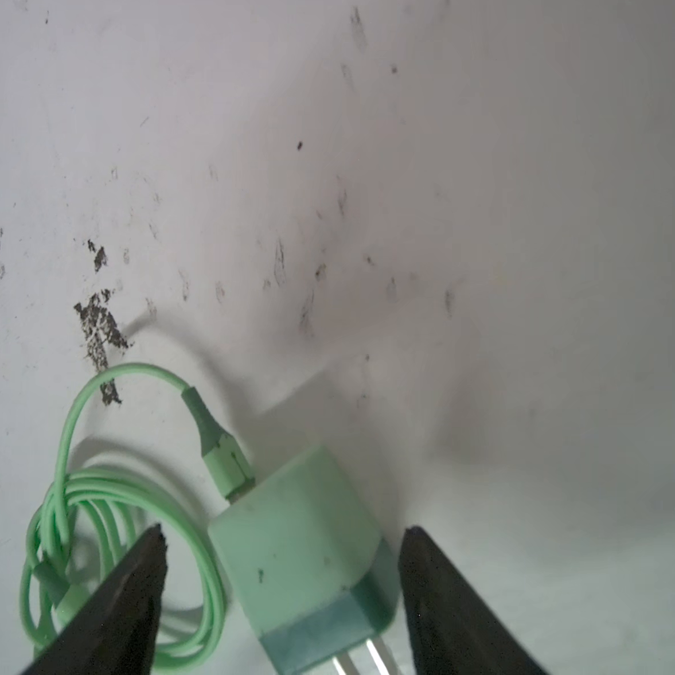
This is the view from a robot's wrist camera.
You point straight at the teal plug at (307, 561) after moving 0.6 cm right and 0.9 cm down.
